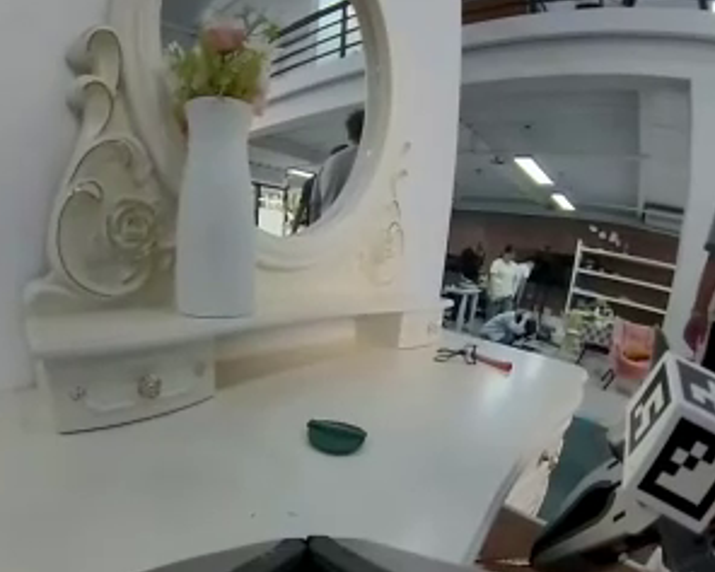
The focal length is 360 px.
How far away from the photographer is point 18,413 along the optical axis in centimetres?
26.4

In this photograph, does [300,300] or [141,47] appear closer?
[141,47]

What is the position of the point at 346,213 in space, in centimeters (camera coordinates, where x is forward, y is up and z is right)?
(69.6, 13.7, -1.9)

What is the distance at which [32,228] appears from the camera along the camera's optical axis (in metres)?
0.321

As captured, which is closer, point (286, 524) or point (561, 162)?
point (286, 524)

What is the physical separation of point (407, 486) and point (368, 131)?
67.7 cm

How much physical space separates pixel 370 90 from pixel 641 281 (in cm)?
570.4

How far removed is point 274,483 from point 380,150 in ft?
2.137

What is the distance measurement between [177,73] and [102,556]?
0.459 m

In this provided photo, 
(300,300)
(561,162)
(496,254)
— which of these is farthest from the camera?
(496,254)

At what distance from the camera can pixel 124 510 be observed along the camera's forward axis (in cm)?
18.2

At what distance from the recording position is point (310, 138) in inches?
160.29

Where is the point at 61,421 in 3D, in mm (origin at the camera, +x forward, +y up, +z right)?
(247, -111, -266)

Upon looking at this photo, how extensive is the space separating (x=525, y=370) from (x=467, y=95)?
10.822 feet

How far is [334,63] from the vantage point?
3660mm

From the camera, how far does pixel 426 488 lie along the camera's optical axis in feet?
0.867

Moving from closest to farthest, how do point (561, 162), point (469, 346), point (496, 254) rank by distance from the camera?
point (469, 346), point (561, 162), point (496, 254)

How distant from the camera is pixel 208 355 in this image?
0.367m

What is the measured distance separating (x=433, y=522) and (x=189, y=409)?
0.269m

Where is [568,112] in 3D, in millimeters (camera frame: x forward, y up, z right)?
(3364, 1762, 2064)

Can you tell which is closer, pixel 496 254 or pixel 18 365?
pixel 18 365

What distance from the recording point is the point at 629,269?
15.891 feet

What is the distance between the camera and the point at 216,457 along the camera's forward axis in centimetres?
26.5
